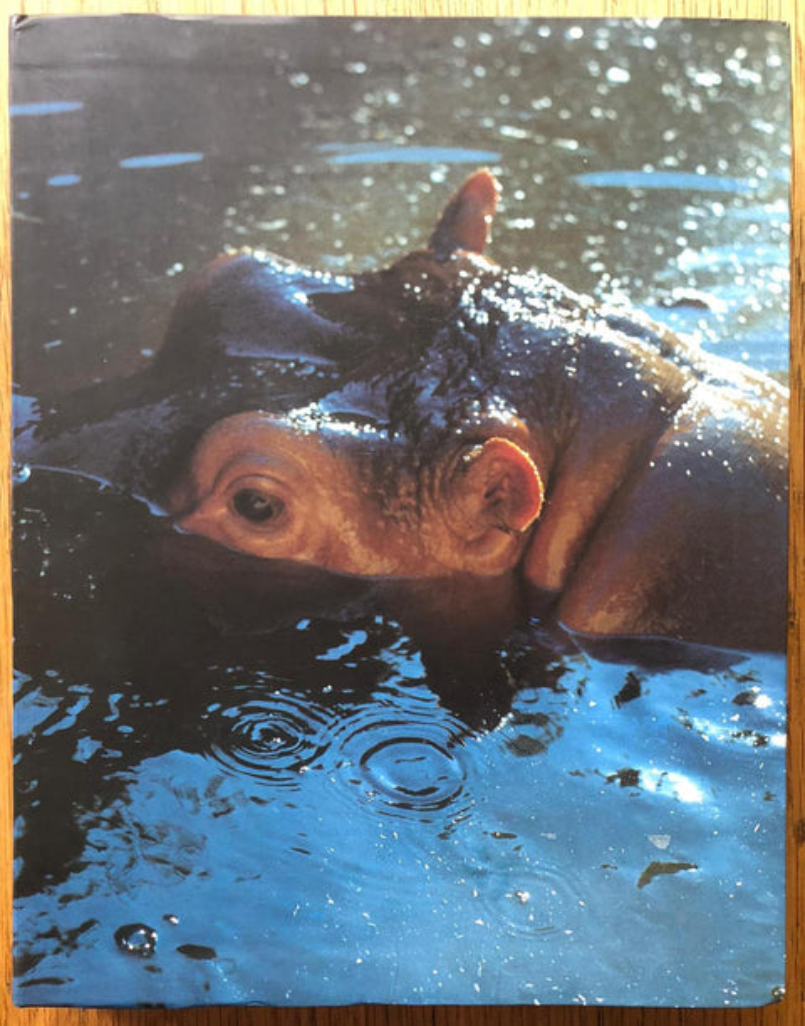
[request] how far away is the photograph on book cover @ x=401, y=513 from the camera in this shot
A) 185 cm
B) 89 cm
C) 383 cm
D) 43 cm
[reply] D
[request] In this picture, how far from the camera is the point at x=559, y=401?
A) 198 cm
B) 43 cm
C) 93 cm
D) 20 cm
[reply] B
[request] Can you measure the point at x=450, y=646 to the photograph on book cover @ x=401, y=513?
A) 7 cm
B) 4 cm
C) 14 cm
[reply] B
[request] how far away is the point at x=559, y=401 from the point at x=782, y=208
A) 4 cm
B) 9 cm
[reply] B
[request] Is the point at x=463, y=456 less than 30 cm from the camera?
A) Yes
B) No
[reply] B
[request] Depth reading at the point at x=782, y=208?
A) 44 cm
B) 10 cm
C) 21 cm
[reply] A
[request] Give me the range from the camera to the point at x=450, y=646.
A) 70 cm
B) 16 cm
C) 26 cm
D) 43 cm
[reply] D
